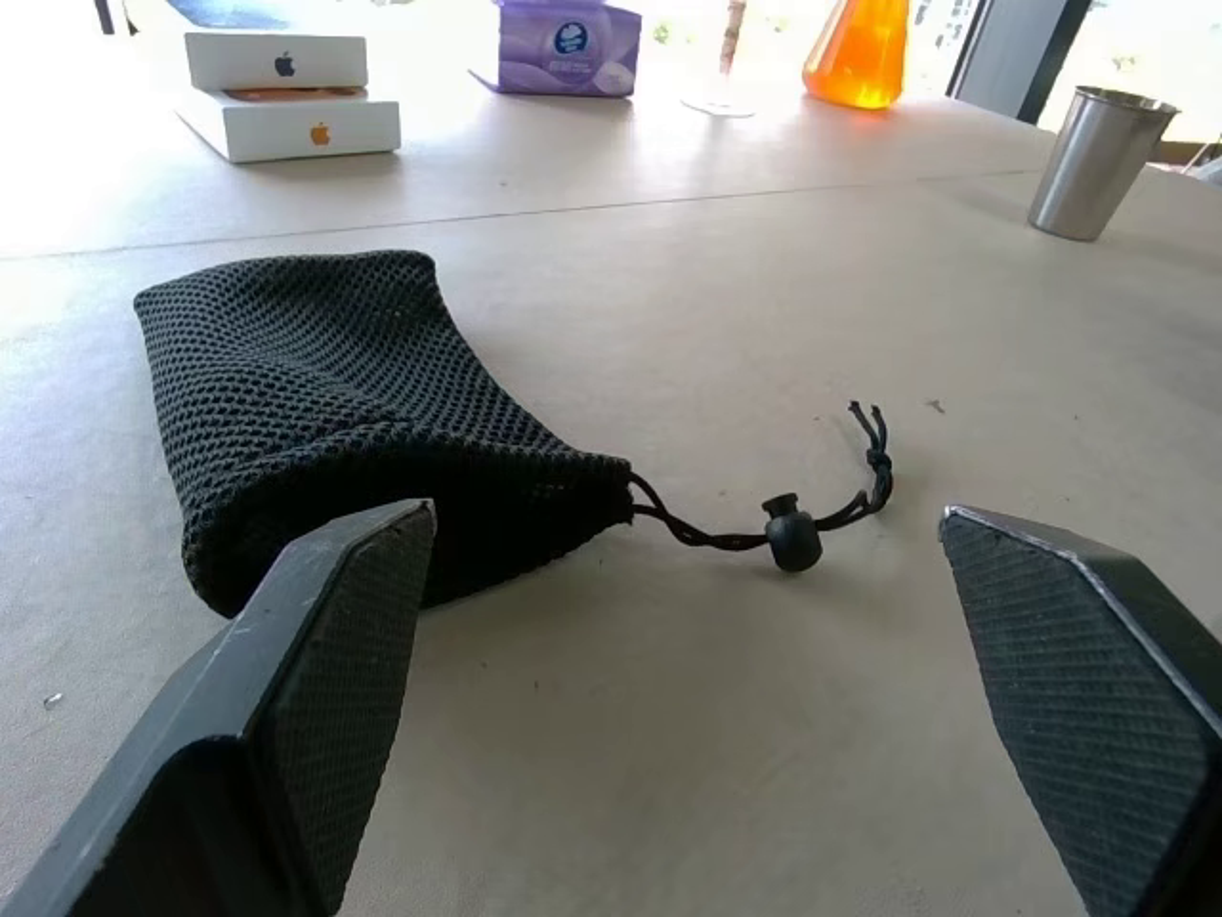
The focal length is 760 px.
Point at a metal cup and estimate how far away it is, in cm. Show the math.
Position in the image: (1114, 128)
Edges: (1054, 147), (1134, 179)
Size in the image = sqrt((1134 - 1054)^2 + (179 - 147)^2) = 86 px
True size ≈ 4.9 cm
Distance from the camera = focal length * true size / size in the image = 760 * 4.9 / 86 = 43.3 cm
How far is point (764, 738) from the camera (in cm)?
15.7
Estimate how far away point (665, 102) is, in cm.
61.0
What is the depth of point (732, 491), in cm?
22.1
